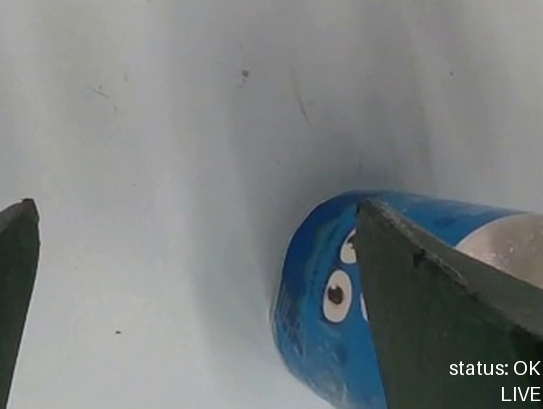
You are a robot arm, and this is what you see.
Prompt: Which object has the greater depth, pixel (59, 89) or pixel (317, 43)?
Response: Pixel (317, 43).

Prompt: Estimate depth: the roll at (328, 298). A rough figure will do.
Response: 287 mm.

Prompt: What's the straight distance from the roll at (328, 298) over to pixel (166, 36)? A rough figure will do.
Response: 137 mm.

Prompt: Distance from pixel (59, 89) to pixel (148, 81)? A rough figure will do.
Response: 40 mm.

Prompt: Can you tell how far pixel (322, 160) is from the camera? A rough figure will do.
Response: 329 mm.

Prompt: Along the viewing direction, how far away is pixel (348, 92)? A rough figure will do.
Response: 332 mm.

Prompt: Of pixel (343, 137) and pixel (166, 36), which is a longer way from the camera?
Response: Pixel (343, 137).

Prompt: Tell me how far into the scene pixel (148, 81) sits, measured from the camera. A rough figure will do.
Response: 282 mm.

